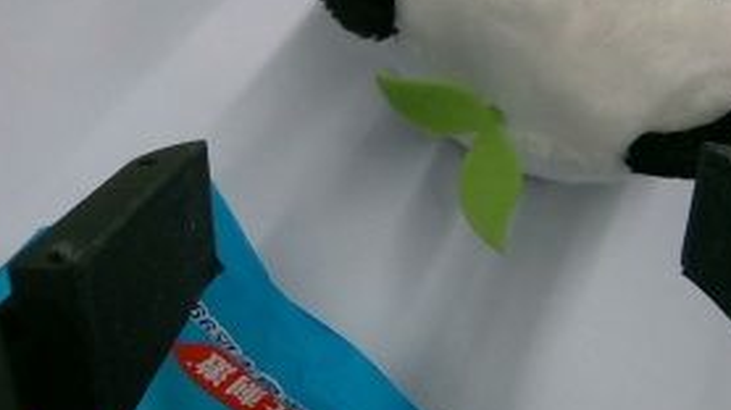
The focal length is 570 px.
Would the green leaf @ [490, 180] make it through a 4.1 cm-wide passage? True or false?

True.

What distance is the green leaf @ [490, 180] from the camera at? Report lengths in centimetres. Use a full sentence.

The camera is separated from the green leaf @ [490, 180] by 15.2 cm.

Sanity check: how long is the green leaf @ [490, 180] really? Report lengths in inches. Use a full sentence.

Lengthwise, the green leaf @ [490, 180] comes in at around 1.1 in.

